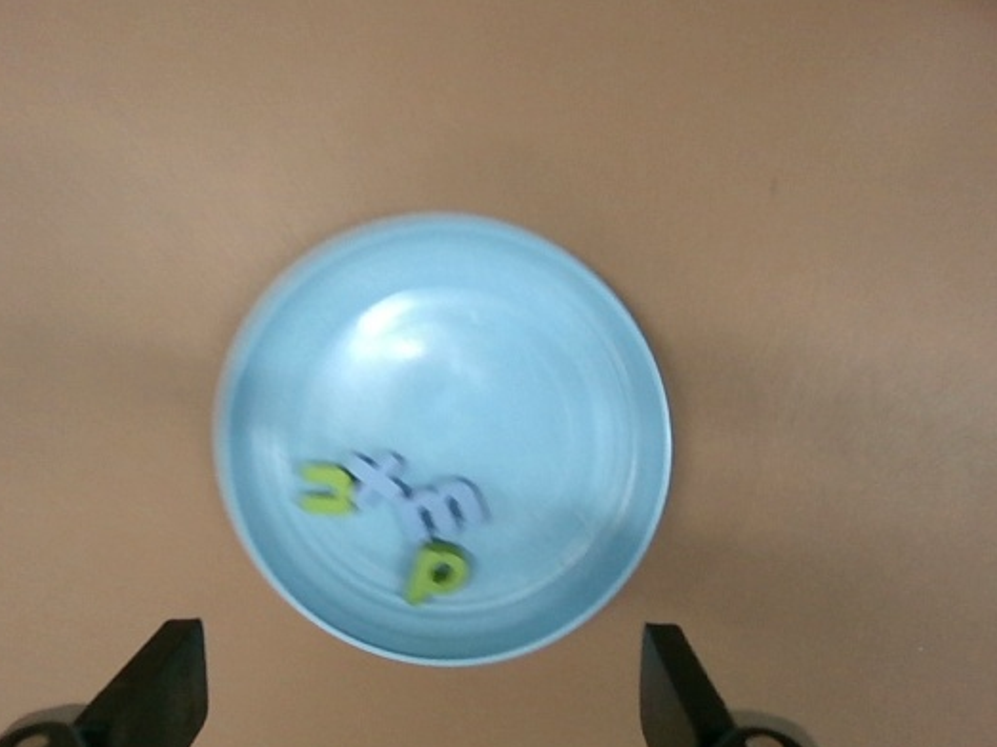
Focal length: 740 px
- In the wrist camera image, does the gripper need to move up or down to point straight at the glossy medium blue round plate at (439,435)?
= up
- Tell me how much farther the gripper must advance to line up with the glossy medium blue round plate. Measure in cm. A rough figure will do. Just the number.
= 18
